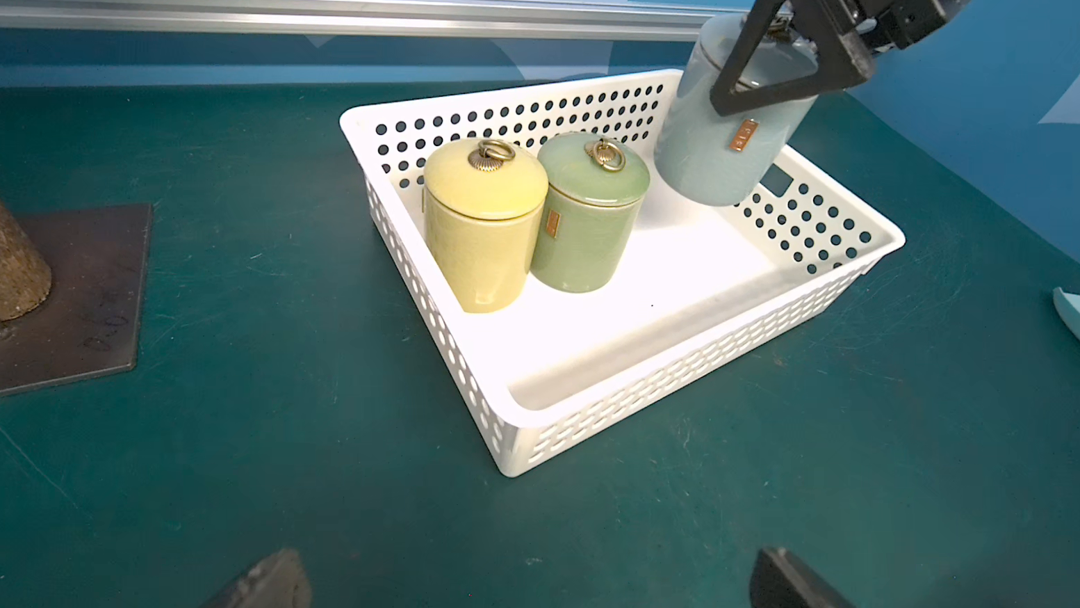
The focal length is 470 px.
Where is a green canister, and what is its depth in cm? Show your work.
Pixel: (584, 222)
Edge pixels: (586, 292), (596, 134)
Span in the image = sqrt((596 - 586)**2 + (292 - 134)**2) = 158 px
Actual span ~ 10.6 cm
Distance from the camera = focal length * actual span / span in the image = 470 * 10.6 / 158 = 31.5 cm
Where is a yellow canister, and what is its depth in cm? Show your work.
Pixel: (486, 222)
Edge pixels: (480, 313), (487, 139)
Span in the image = sqrt((487 - 480)**2 + (313 - 139)**2) = 174 px
Actual span ~ 10.8 cm
Distance from the camera = focal length * actual span / span in the image = 470 * 10.8 / 174 = 29.2 cm
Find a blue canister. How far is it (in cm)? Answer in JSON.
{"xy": [716, 151], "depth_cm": 29.4}
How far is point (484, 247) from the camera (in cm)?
28.4
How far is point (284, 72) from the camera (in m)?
0.476
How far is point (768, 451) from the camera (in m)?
0.299
